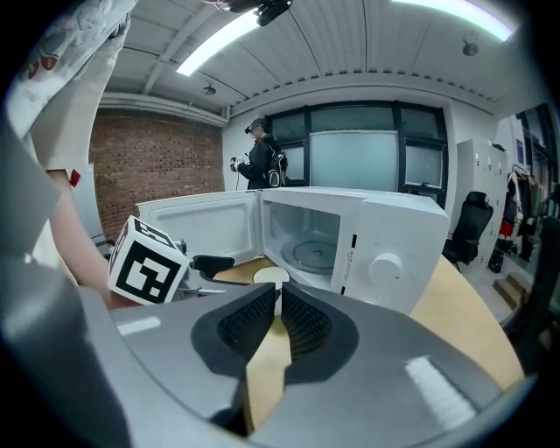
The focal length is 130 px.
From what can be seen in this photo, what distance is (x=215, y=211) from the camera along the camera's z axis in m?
0.359

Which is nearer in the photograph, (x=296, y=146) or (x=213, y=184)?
(x=296, y=146)

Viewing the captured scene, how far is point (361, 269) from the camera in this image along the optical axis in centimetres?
15.1

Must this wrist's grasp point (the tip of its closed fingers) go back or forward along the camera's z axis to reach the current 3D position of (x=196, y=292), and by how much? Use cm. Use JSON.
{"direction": "forward", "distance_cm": 2.7}

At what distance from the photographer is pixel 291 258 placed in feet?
1.305

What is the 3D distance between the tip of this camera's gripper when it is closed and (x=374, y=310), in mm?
78

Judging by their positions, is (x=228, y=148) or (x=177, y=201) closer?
(x=177, y=201)

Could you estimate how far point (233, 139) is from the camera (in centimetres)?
259.2

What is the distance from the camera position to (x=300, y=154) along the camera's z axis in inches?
89.28

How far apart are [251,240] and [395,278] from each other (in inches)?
15.66

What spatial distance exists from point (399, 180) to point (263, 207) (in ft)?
7.535

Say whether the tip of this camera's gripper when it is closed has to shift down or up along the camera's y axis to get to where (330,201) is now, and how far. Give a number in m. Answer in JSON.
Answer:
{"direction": "up", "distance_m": 0.087}

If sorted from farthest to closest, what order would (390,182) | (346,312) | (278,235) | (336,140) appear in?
(336,140), (390,182), (278,235), (346,312)

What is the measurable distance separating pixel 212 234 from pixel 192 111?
108.41 inches

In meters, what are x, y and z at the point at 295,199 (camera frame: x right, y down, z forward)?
(0.031, -0.049, 0.290)

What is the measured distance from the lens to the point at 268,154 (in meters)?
1.152

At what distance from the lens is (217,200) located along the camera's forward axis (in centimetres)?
35.1

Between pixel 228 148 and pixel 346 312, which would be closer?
pixel 346 312

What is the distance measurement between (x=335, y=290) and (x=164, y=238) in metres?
0.292

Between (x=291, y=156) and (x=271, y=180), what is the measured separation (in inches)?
57.88

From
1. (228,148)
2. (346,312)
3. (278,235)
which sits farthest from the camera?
(228,148)

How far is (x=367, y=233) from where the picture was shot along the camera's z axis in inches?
5.51

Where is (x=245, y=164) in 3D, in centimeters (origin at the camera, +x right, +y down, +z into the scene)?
(-35.0, -56.9, 121.6)

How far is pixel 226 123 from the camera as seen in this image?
2.372 metres

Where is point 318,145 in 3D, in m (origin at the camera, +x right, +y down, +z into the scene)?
(0.641, -1.329, 2.077)

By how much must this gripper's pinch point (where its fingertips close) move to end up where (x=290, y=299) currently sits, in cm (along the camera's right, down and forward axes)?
(1.4, 0.5, -1.6)

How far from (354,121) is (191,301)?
8.850 ft
